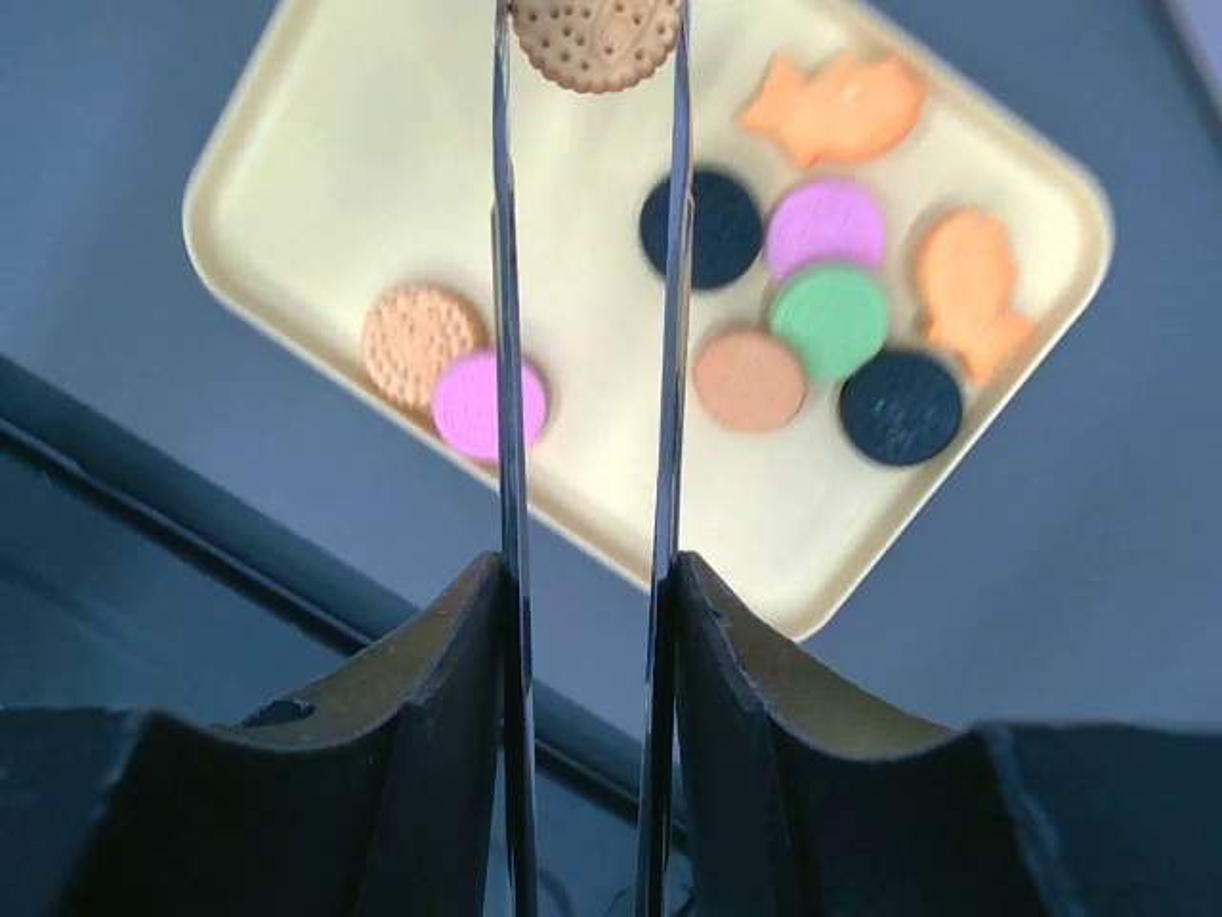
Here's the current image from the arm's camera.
width of the round orange cookie at (422, 325) - 48 millimetres
the round orange cookie at (422, 325) depth - 293 millimetres
the tray distance from viewpoint - 294 millimetres
lens-to-pink cookie at (829, 220) distance - 277 millimetres
